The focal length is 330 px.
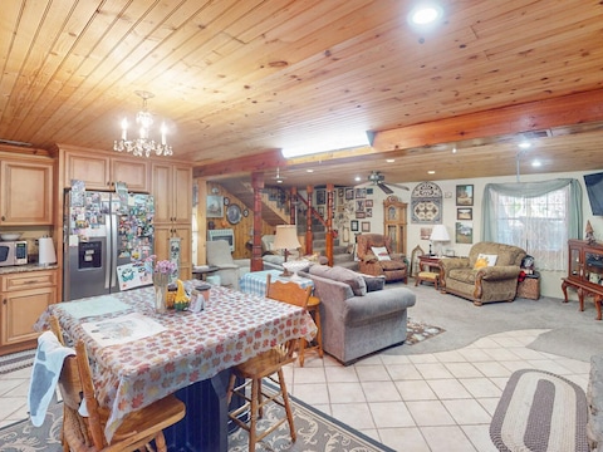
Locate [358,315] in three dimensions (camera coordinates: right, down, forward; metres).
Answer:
(0.56, 0.87, 3.13)

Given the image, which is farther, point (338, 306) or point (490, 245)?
point (490, 245)

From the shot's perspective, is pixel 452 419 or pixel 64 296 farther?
pixel 64 296

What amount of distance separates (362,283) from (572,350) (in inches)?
95.0

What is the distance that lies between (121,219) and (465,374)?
4047 millimetres

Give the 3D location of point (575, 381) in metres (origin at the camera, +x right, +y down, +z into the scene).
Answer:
(2.43, 1.37, 2.72)

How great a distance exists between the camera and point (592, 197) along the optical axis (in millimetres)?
4800

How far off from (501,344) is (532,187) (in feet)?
11.2

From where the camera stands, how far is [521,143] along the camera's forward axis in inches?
128

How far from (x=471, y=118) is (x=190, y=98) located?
204 centimetres

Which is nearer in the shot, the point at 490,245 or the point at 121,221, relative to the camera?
the point at 121,221

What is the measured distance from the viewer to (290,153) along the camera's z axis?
12.8ft

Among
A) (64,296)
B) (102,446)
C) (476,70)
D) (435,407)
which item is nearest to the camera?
(102,446)

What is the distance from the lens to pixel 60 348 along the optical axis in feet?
4.88

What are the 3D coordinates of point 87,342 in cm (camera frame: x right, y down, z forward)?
(-107, 59, 173)

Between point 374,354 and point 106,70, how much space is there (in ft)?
10.6

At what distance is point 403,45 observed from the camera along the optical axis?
4.77 ft

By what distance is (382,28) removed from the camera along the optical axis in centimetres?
132

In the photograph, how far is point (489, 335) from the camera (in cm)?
383

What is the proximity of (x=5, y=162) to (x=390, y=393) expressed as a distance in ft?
14.8

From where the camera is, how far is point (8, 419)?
2.46 meters

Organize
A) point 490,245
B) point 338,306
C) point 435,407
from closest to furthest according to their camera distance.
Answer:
point 435,407 → point 338,306 → point 490,245

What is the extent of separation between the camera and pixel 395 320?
3511 millimetres
